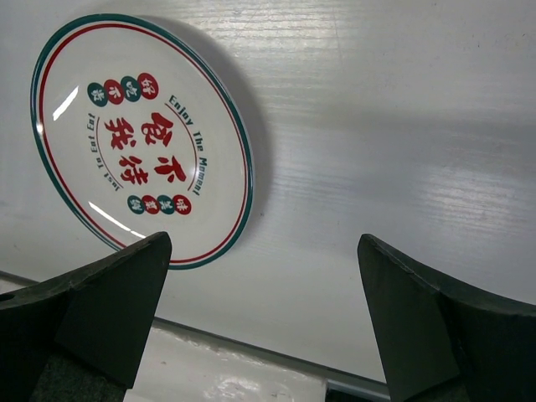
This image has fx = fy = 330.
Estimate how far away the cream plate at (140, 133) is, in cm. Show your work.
Actual span ~ 17.7 cm
Edge pixels: (69, 22), (214, 258)
Span in the image = sqrt((214 - 69)**2 + (258 - 22)**2) = 277 px
Depth = focal length * actual span / span in the image = 330 * 17.7 / 277 = 21.1 cm
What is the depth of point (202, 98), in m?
0.201
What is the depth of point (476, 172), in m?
0.171
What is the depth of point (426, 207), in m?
0.188
